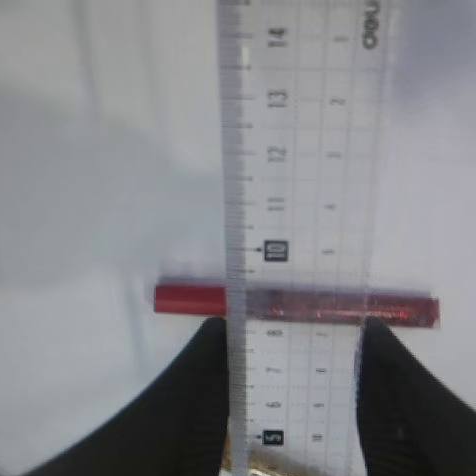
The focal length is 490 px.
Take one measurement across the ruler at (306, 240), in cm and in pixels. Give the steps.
Physical size ~ 3.1 cm
Edge pixels: (226, 240), (370, 240)
Size in pixels = 370 - 226 = 144 px
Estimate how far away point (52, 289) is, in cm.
20.4
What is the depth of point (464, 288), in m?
0.235
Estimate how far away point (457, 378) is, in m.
0.244
